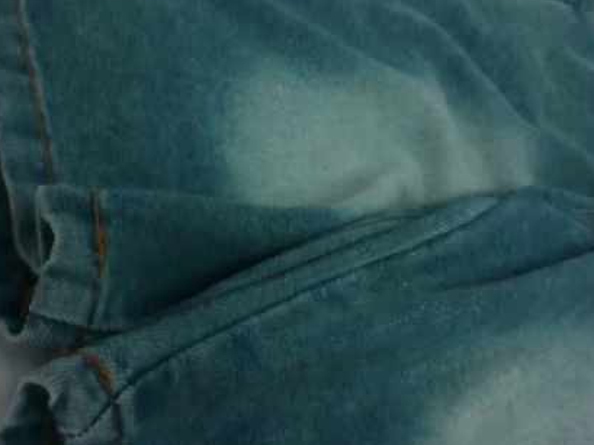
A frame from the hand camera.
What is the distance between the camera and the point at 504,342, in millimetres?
301 millimetres

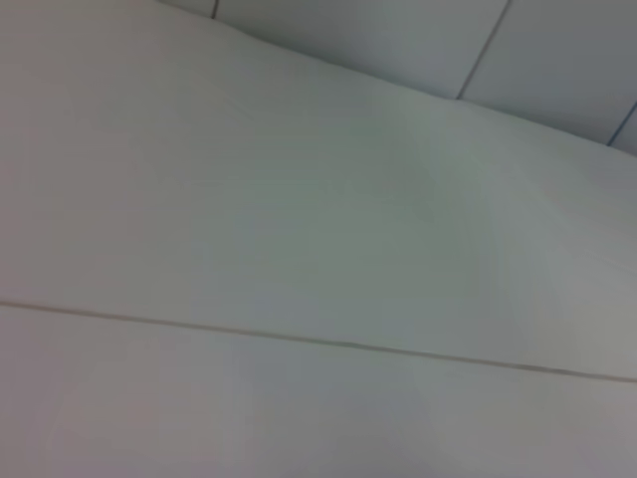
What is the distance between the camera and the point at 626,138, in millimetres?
1071 millimetres

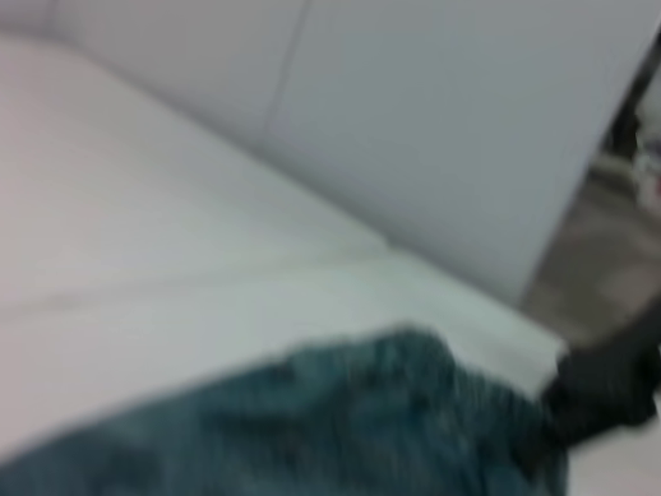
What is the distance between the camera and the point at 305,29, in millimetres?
961 millimetres

